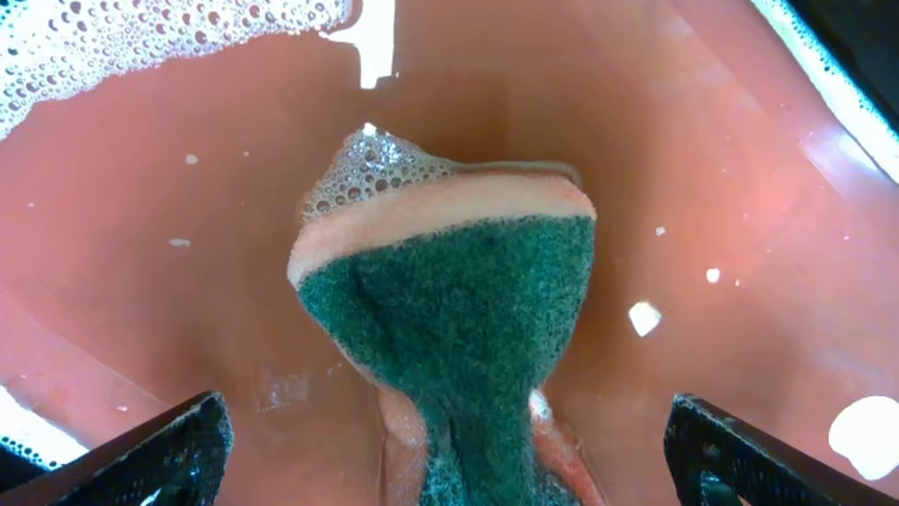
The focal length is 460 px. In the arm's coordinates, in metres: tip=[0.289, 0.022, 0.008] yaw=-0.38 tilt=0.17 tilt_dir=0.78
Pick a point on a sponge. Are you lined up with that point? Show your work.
Sponge: pixel (451, 316)
Going straight down, the gripper lands at: (444, 418)
Gap right in the picture ≈ 0.001 m
Gap up in the picture ≈ 0.027 m
Picture right, in the arm's axes = (cos(yaw), sin(yaw)) = (cos(-0.38), sin(-0.38)) = (0.929, -0.371)
Picture up, in the arm's axes = (-sin(yaw), cos(yaw)) = (0.371, 0.929)
Move = gap right × picture right + gap up × picture up = 0.001 × (0.929, -0.371) + 0.027 × (0.371, 0.929) = (0.011, 0.025) m
Goal = tip + move = (0.289, 0.022) + (0.011, 0.025) = (0.300, 0.047) m
Length of the move = √(0.011² + 0.025²) = 0.027 m
Lined up (within 0.02 m)? 0.027 ≥ 0.02, so no
